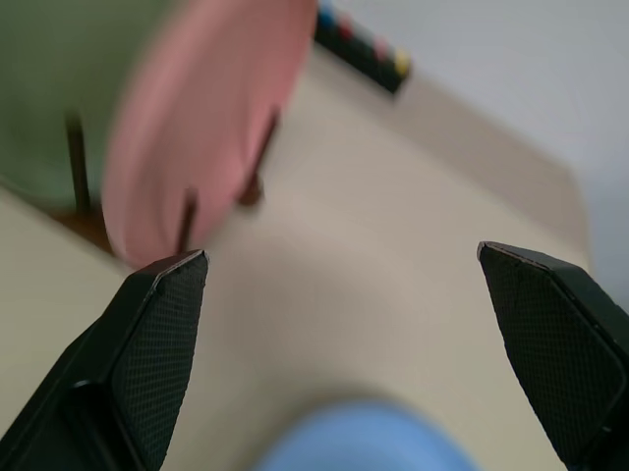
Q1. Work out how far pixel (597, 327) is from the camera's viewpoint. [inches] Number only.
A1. 2.4

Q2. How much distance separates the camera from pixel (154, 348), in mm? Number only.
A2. 69

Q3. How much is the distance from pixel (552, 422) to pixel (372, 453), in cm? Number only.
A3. 19.9

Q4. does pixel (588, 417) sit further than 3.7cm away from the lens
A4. yep

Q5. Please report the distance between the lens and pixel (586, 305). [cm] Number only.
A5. 6.5

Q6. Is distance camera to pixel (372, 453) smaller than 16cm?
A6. nope

